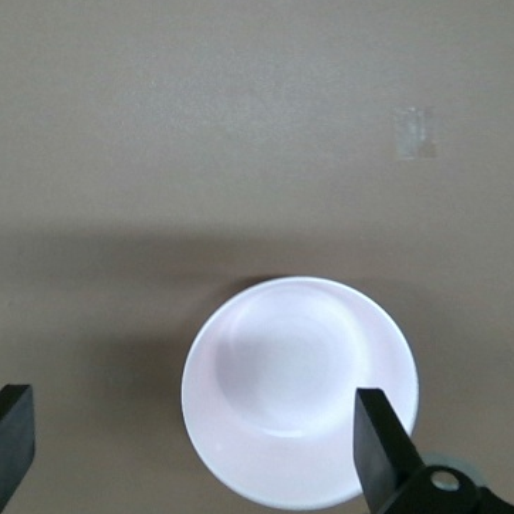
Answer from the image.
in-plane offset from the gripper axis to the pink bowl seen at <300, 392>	Right 51 mm and down 68 mm
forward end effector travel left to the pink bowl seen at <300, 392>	149 mm
